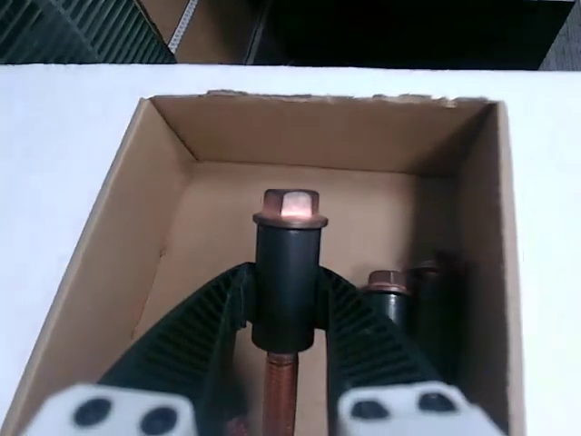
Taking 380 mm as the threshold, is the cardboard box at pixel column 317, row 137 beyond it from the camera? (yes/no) no
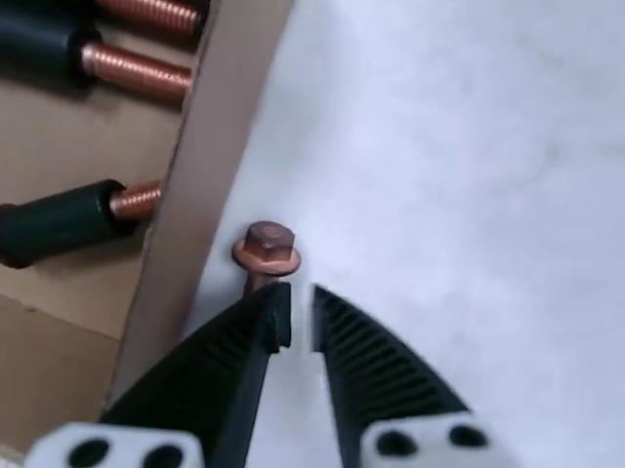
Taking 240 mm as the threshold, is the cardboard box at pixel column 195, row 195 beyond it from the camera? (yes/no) no
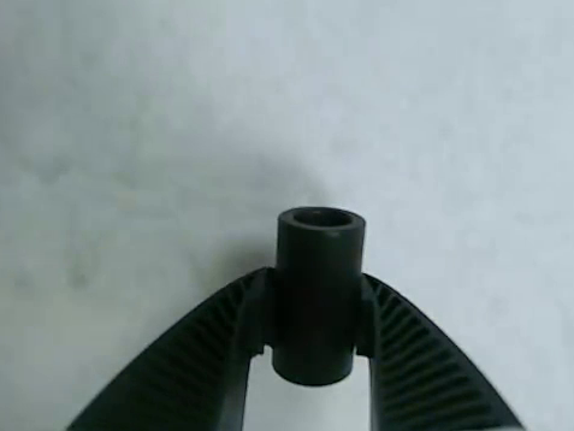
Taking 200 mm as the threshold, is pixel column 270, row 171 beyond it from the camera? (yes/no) no
